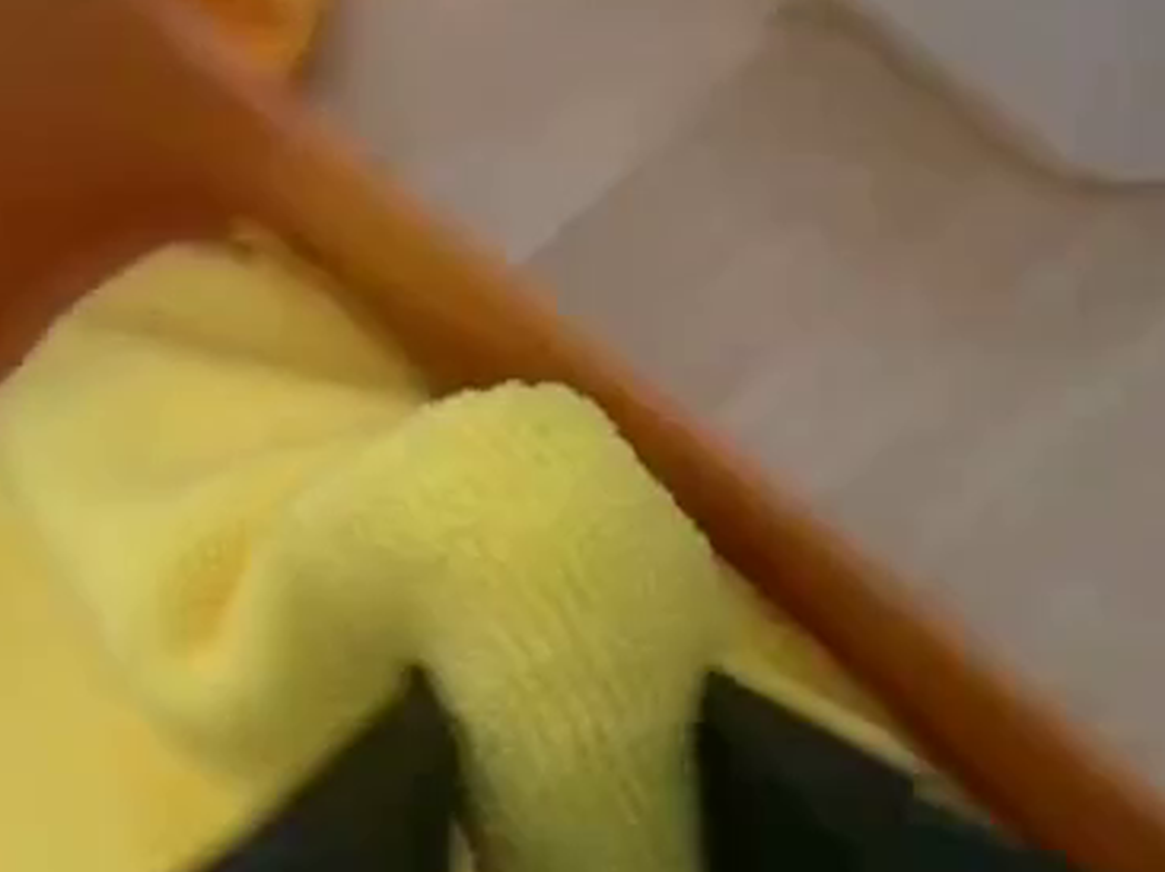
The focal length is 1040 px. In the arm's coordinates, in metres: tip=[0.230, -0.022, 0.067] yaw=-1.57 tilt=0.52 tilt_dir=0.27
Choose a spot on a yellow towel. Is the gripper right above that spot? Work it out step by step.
Yellow towel: pixel (552, 564)
Going straight down, the gripper lands at: (558, 722)
Error right in the picture ≈ 0.002 m
Error up in the picture ≈ 0.013 m
Picture right, in the arm's axes = (cos(yaw), sin(yaw)) = (cos(-1.57), sin(-1.57)) = (0.001, -1.000)
Picture up, in the arm's axes = (-sin(yaw), cos(yaw)) = (1.000, 0.001)
Move = error right × picture right + error up × picture up = 0.002 × (0.001, -1.000) + 0.013 × (1.000, 0.001) = (0.013, -0.002) m
Target = tip + move = (0.230, -0.022) + (0.013, -0.002) = (0.243, -0.024) m
Length of the move = √(0.013² + (-0.002)²) = 0.013 m
Lined up (within 0.02 m)? 0.013 < 0.02, so yes
